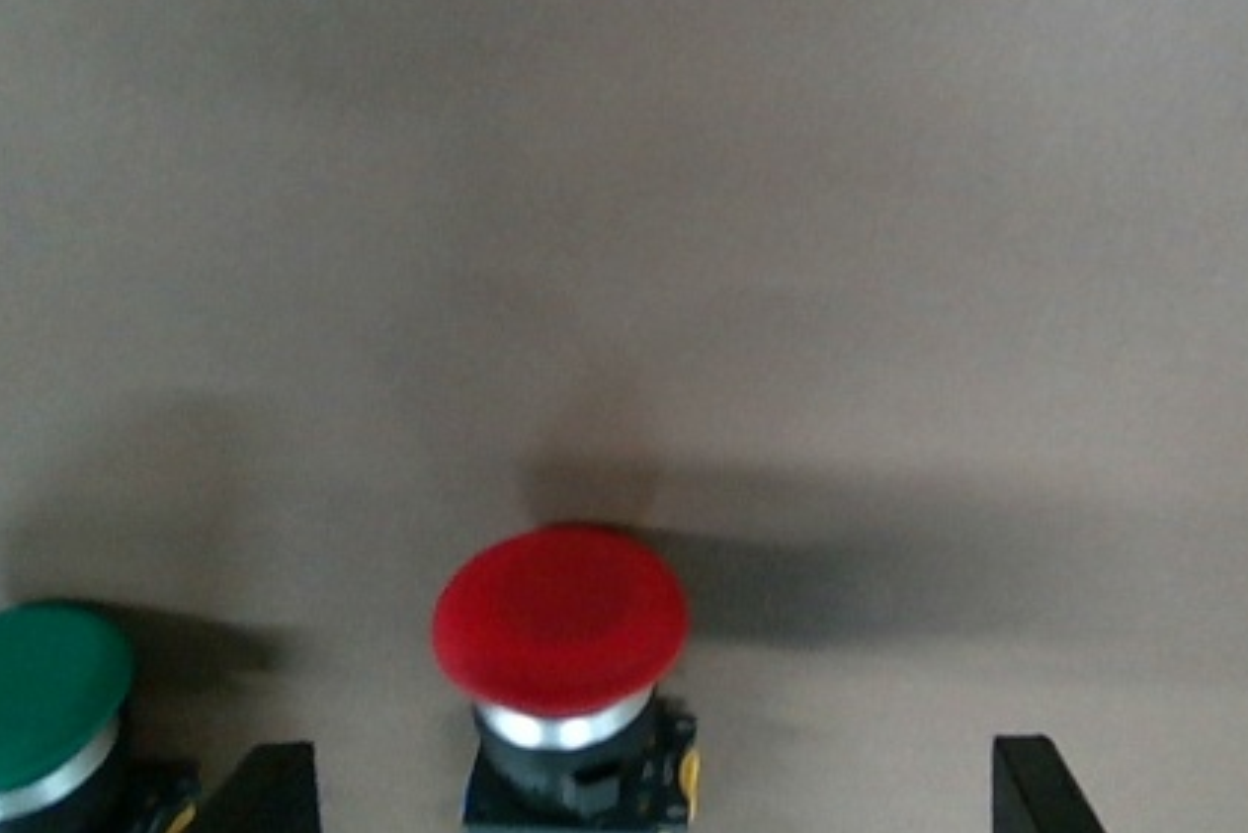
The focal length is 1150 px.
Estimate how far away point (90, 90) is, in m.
0.161
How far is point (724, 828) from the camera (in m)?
0.222
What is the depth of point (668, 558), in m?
0.195
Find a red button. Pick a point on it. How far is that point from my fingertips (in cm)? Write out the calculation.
Where the fingertips would meet: at (654, 760), depth ≈ 16.4 cm
Red button: at (561, 621), depth ≈ 17.5 cm
Forward = object depth − fingertip depth = 17.5 − 16.4 = 1.1 cm
Right of the fingertips ≈ -1.5 cm
Down from the fingertips ≈ -1.7 cm
Distance = √(forward² + right² + down²) = √(1.1² + (-1.5)² + (-1.7)²) = 2.5 cm
